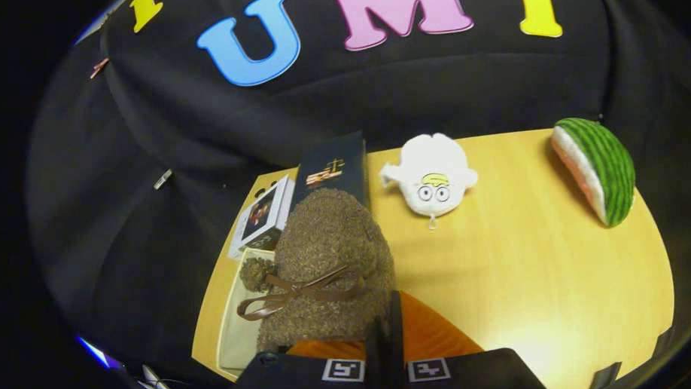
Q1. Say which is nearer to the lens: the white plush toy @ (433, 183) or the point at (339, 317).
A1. The point at (339, 317) is nearer.

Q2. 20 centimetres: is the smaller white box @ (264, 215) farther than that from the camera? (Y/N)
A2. Y

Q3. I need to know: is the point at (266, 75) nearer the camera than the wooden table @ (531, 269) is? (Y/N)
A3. N

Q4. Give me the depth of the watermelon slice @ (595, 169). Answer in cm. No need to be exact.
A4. The watermelon slice @ (595, 169) sits about 28 centimetres away.

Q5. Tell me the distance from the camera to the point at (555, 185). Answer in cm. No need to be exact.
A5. About 41 centimetres.

